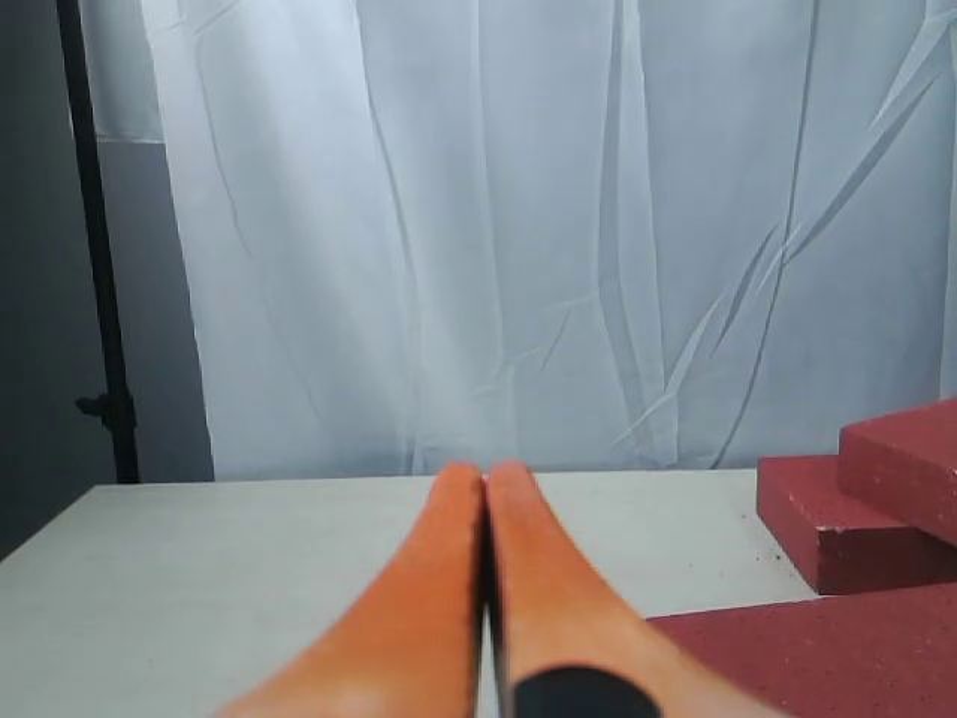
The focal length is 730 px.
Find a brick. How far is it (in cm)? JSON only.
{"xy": [842, 545], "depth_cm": 49.6}
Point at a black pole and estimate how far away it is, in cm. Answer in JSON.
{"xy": [114, 410], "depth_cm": 75.9}
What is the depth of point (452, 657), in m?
0.067
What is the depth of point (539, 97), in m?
0.660
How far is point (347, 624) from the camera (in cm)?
7.4
